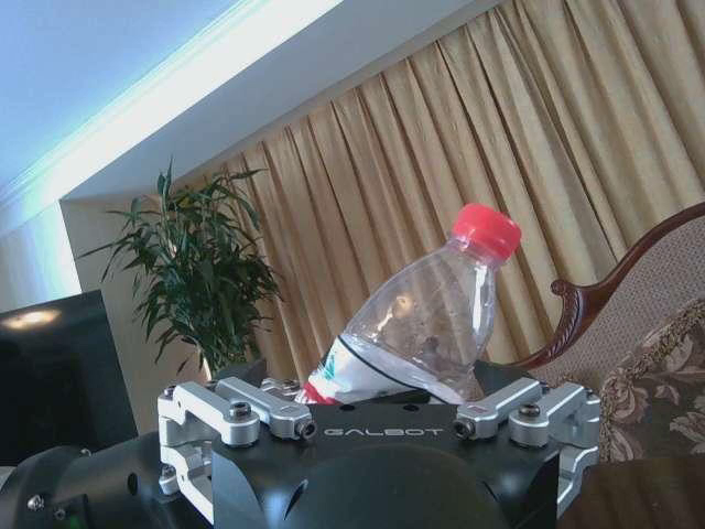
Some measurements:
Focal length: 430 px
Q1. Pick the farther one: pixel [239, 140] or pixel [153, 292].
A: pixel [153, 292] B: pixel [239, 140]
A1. B: pixel [239, 140]

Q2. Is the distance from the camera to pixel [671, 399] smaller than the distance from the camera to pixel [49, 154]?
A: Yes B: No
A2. A: Yes

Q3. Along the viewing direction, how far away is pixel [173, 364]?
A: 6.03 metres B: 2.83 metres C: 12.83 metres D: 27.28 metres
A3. B: 2.83 metres

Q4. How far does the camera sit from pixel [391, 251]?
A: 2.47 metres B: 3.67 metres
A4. A: 2.47 metres

